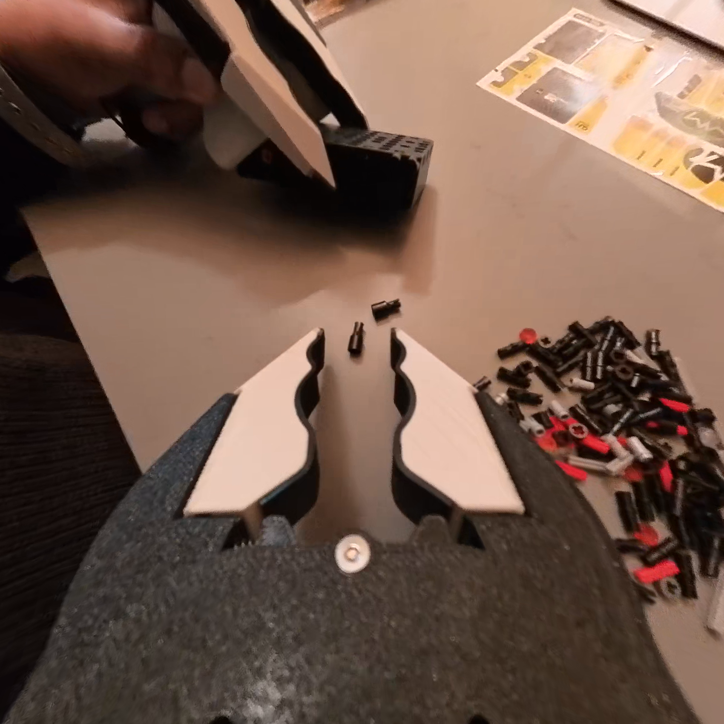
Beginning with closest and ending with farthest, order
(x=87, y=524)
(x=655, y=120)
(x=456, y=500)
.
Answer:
(x=456, y=500) < (x=87, y=524) < (x=655, y=120)

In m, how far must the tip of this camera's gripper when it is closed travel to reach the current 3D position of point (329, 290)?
0.044

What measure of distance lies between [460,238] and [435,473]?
0.528ft

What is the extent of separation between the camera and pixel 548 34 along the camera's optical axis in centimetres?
24.9

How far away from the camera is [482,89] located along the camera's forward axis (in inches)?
9.11

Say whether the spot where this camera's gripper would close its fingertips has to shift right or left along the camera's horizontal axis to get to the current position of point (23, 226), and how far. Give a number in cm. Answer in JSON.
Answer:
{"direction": "left", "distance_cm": 24.5}

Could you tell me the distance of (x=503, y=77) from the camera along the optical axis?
235 mm

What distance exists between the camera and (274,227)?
197mm

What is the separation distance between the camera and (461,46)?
249 millimetres

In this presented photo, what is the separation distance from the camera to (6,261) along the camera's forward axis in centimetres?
22.0

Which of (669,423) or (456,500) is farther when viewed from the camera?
(669,423)

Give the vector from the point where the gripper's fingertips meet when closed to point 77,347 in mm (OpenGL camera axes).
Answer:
(-170, -6, -29)

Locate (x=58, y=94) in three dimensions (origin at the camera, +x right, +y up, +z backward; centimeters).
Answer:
(-17.3, 15.3, -17.4)

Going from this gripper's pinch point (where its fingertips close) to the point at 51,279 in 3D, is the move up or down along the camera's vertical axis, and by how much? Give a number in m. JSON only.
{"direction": "up", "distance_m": 0.043}

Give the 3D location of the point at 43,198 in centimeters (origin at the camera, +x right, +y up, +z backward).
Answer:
(-22.6, 11.6, -21.5)

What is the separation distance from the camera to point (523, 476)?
0.070 m

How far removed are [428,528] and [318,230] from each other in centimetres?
18.3

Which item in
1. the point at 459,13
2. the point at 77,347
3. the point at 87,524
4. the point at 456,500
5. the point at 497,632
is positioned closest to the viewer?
the point at 497,632

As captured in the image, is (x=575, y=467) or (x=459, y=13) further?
(x=459, y=13)

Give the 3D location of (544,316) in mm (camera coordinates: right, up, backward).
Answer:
(101, 25, -167)

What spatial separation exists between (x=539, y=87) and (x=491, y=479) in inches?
11.87

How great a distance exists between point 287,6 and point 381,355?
0.658 ft

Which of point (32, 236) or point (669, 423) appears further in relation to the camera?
point (32, 236)

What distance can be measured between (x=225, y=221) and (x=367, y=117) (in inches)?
5.25

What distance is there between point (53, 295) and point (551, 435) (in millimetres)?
319

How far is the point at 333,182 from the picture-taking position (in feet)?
0.517

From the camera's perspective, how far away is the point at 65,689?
0.134 ft
